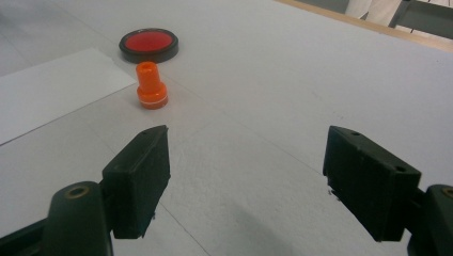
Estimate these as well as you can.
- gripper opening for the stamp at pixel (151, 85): 2 cm
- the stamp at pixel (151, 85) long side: 4 cm
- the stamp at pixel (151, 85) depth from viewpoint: 20 cm
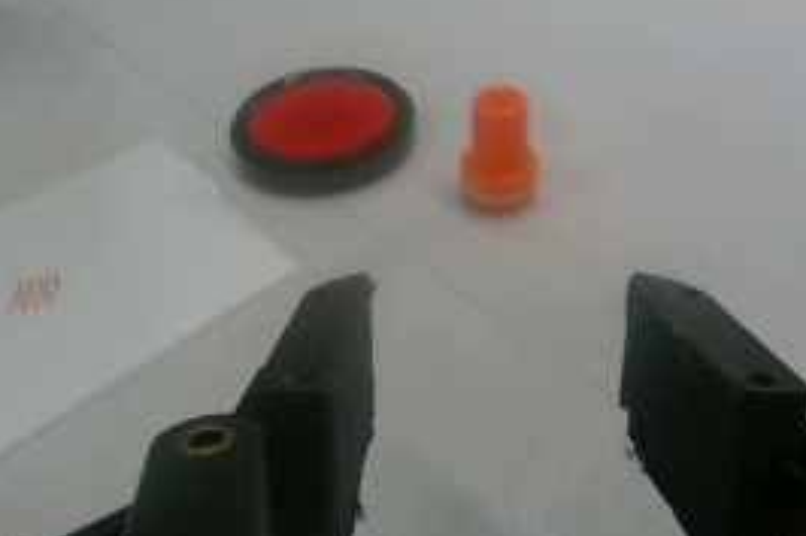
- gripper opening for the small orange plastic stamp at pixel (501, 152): 2 cm
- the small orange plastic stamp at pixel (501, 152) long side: 4 cm
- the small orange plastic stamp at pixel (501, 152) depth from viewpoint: 21 cm
